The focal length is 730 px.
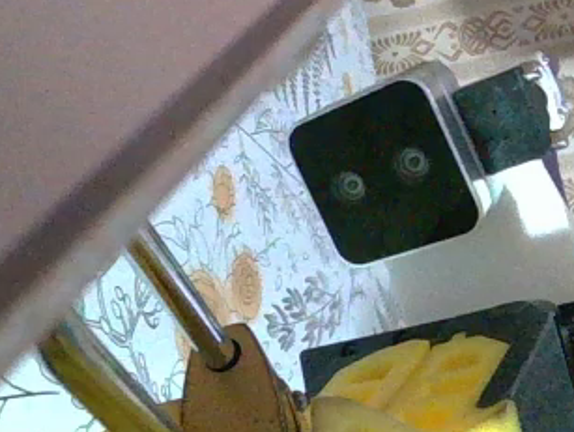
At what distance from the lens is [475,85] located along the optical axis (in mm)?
177

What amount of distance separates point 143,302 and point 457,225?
0.319ft

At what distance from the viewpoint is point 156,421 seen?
0.213ft

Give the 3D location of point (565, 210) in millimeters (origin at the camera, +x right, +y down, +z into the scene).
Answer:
(68, -2, 182)

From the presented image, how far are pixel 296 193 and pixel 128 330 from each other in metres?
0.164

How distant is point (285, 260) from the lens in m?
0.334

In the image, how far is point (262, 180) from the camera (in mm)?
323

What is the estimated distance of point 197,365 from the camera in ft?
0.304

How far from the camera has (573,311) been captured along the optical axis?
0.571 ft

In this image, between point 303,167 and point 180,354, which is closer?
point 303,167

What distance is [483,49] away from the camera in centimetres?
59.5

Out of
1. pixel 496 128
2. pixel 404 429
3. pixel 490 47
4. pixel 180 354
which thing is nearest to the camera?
pixel 404 429

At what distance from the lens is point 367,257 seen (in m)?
0.192

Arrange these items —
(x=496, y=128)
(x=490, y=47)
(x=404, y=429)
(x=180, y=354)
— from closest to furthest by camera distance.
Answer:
1. (x=404, y=429)
2. (x=496, y=128)
3. (x=180, y=354)
4. (x=490, y=47)

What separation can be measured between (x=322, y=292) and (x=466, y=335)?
0.727ft

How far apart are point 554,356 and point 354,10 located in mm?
432

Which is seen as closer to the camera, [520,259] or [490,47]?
[520,259]

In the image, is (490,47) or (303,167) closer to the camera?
(303,167)

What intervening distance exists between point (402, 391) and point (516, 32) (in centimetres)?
50.6

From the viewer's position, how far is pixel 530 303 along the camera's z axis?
15.9 cm

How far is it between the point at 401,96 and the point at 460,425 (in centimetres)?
8.4

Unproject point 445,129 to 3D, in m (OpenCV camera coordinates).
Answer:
(0.038, -0.021, 0.174)

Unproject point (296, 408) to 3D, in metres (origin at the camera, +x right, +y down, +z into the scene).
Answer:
(0.001, 0.023, 0.091)
